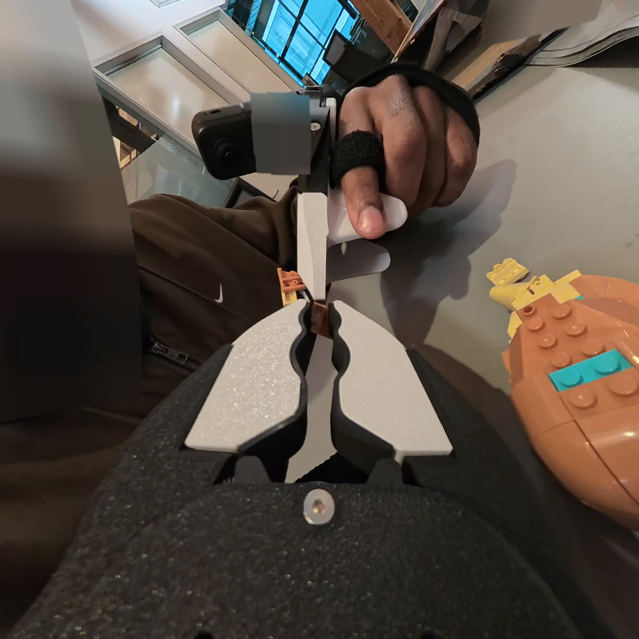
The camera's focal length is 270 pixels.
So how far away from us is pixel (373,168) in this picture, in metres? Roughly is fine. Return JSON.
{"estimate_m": 0.14}
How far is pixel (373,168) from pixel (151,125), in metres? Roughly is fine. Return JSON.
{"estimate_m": 2.93}
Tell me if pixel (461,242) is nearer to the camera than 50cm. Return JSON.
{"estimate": true}
